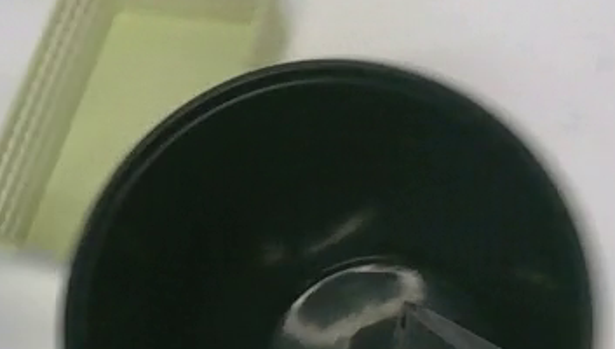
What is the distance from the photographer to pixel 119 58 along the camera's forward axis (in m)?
0.73

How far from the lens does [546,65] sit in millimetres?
641

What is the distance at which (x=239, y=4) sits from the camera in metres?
0.71

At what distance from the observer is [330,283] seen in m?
0.51

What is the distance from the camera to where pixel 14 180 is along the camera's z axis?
2.242ft

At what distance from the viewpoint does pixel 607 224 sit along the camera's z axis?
0.59m

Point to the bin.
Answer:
(262, 257)

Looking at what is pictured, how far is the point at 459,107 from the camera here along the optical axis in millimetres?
378

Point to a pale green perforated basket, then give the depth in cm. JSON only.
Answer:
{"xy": [122, 84], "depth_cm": 71.6}

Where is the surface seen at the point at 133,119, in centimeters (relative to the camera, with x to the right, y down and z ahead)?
(-16.6, -5.4, 69.9)

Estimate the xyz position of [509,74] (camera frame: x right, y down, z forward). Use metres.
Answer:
(0.158, -0.081, 0.644)

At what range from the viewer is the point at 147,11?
743 mm
